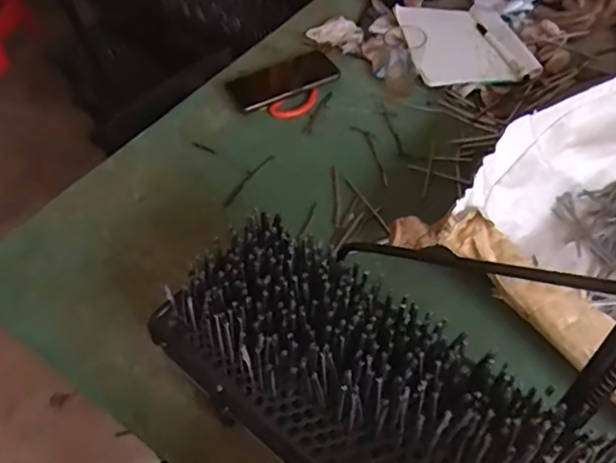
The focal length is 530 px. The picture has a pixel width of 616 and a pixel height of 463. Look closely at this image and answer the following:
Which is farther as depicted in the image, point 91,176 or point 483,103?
point 483,103

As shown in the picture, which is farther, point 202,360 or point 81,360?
point 81,360

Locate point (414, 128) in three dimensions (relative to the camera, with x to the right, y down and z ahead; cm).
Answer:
(14.7, -14.2, 73.3)

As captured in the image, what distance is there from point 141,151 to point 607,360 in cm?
58.8

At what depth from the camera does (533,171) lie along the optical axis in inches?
24.32

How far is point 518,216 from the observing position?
59.8 cm

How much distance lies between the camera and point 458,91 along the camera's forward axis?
2.501 feet

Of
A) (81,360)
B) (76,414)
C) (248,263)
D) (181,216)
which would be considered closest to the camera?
(248,263)

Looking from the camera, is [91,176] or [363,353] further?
[91,176]

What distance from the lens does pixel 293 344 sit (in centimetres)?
38.6

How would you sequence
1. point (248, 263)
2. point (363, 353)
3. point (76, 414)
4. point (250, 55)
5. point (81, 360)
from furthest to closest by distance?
point (76, 414) > point (250, 55) > point (81, 360) > point (248, 263) > point (363, 353)

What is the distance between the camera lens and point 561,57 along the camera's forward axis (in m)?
0.805

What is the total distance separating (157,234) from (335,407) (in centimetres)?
35.2

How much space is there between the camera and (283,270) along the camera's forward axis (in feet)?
1.416

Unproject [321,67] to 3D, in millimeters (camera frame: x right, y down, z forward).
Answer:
(21, -246, 798)

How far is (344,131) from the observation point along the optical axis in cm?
73.5

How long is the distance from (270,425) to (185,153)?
0.422 metres

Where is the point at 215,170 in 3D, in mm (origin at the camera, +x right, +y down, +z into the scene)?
(-123, -81, 701)

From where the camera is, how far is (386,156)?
698mm

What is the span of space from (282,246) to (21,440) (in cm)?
101.1

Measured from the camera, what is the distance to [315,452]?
15.02 inches

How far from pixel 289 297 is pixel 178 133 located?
39.8 cm

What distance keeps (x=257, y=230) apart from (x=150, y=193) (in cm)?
28.2
